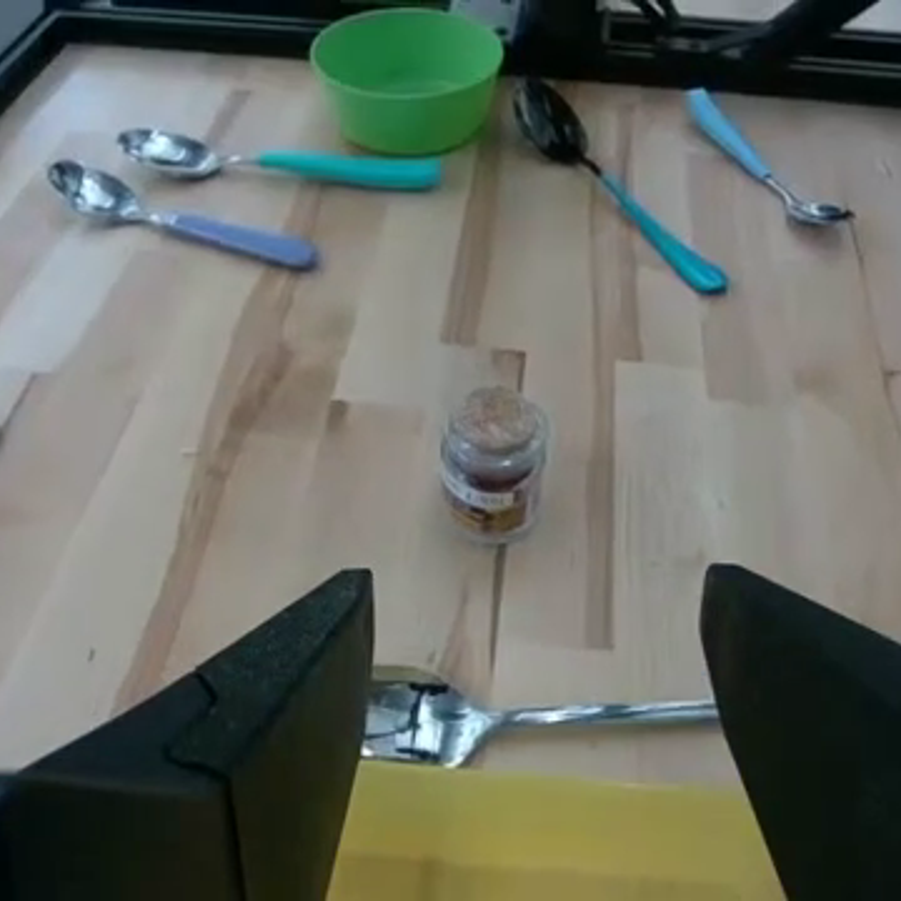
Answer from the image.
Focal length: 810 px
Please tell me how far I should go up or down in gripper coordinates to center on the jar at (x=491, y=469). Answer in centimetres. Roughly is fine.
down: 5
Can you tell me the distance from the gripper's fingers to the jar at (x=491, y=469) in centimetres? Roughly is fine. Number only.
19
